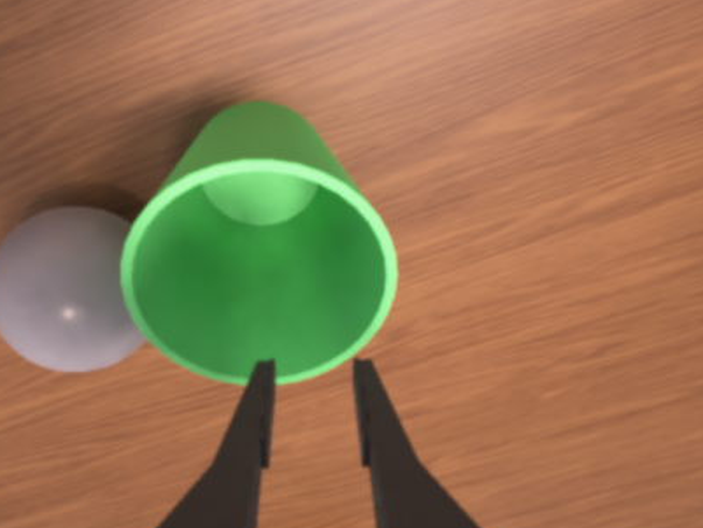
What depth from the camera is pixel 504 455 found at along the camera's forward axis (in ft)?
1.226

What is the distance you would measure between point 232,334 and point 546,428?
250 millimetres

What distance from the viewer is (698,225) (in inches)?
11.35

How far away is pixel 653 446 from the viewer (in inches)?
15.32

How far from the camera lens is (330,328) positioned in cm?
19.4

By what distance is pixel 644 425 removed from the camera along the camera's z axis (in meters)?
0.375

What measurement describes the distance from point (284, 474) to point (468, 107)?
0.825 feet

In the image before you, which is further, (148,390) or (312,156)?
(148,390)

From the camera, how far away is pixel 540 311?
30.6 centimetres

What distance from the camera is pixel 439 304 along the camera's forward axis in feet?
0.964

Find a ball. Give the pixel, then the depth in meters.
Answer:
[63,290], 0.188 meters

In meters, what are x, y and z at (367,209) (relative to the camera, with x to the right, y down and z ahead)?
(0.004, -0.015, 0.155)

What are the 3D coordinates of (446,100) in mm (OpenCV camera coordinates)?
(38, -67, 234)

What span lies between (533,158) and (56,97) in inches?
7.87

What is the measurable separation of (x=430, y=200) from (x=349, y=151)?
0.149 feet

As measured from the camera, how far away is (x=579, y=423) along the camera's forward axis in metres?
0.365

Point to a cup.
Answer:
(258, 253)

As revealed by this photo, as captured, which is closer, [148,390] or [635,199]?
[635,199]

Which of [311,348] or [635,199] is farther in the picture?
[635,199]
